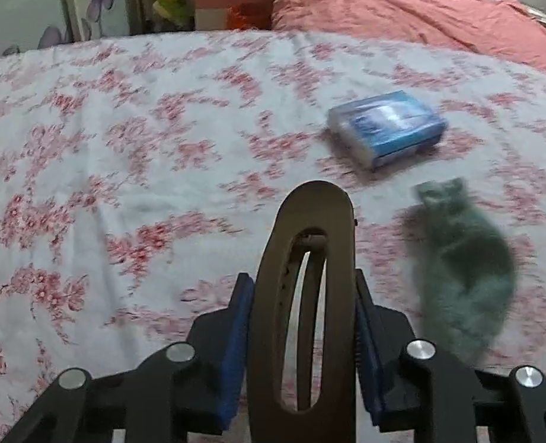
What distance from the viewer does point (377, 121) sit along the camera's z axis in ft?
0.748

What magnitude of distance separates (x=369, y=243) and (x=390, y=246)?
0.040 feet

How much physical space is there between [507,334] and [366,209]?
0.107 metres

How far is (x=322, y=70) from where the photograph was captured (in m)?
0.306

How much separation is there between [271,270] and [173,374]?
51mm

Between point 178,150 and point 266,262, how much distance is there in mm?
145

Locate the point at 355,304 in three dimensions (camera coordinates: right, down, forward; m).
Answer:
(0.022, 0.023, 0.096)

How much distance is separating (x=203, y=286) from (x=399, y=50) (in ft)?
1.080

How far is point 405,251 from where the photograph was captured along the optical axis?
0.616 ft

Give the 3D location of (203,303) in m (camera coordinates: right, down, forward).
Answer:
(-0.033, 0.039, 0.166)

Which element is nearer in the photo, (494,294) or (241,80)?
(494,294)

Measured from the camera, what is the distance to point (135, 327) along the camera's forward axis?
0.157 m

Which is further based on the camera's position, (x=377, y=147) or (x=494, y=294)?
(x=377, y=147)

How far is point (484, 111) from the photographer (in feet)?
0.932

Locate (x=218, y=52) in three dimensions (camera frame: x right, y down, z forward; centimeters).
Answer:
(-5.6, -16.3, 32.6)

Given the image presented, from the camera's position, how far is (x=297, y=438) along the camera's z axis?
0.082 meters

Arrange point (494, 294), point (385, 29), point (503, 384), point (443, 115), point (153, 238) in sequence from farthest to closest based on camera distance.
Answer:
point (385, 29) > point (443, 115) > point (153, 238) > point (494, 294) > point (503, 384)

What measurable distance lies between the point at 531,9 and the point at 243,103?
8.748 ft

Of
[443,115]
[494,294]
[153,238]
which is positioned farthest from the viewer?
[443,115]

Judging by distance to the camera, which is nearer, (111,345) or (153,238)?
(111,345)

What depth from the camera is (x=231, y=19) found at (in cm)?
161.5

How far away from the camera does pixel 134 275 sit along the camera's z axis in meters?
0.174

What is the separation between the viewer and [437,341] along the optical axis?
14.3cm
